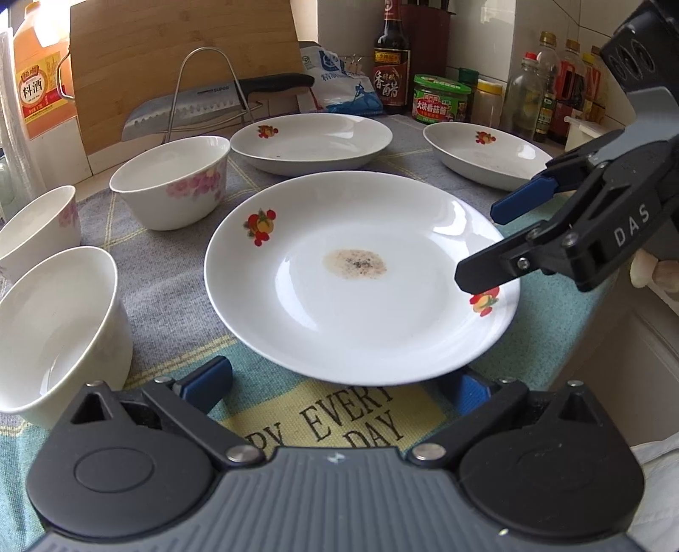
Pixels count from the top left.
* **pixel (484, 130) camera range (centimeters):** 37.5
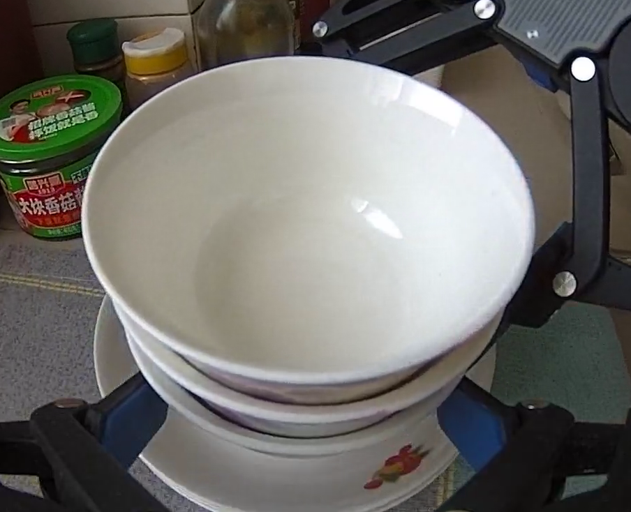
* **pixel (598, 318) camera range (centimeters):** 28.2
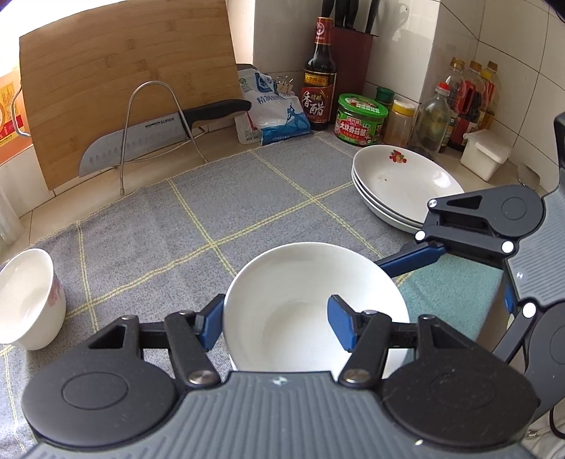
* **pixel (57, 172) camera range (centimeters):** 25.9
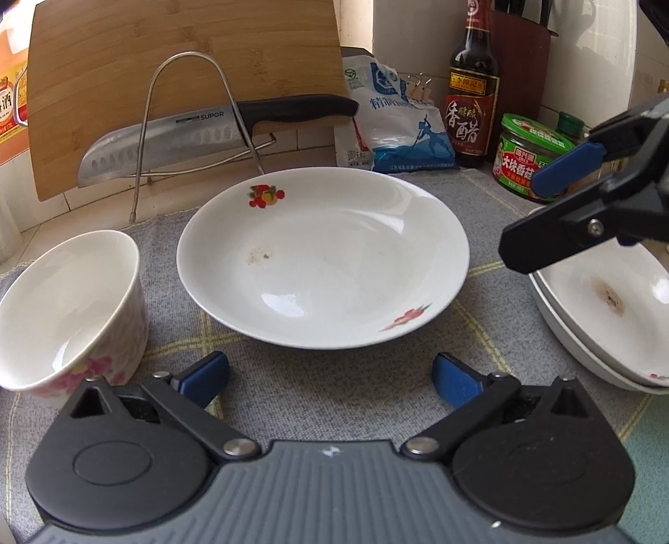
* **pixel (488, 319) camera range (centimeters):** 17.3
